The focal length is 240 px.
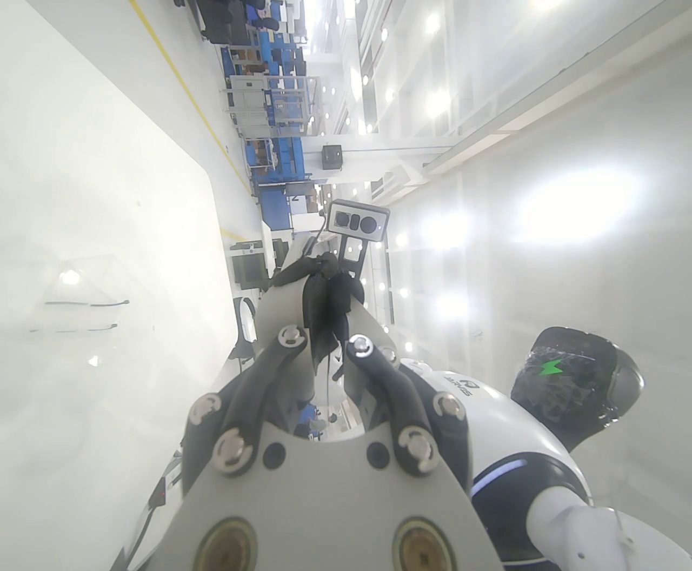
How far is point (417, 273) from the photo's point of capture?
5.420 meters

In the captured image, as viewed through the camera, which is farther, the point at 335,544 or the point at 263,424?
the point at 263,424

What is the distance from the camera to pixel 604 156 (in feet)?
7.136

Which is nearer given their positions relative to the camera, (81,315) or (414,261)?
(81,315)

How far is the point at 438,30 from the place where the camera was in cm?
391.3

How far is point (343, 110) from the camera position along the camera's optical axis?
20.184 feet

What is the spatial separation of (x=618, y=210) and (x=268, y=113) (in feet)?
18.584

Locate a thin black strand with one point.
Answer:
(327, 372)

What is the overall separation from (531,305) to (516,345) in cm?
67.6

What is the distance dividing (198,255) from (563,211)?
3152 millimetres

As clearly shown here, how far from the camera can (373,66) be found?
5.480m

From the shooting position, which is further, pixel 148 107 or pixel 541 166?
pixel 541 166

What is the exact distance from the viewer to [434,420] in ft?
0.252

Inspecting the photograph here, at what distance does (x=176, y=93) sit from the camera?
223.3 cm

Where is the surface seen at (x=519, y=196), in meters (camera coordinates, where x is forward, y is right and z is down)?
(2.937, 2.268, -1.066)

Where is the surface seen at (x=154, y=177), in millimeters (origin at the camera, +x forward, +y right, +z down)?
(422, -312, -186)

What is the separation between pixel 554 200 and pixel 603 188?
15.90 inches

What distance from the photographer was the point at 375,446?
0.223ft
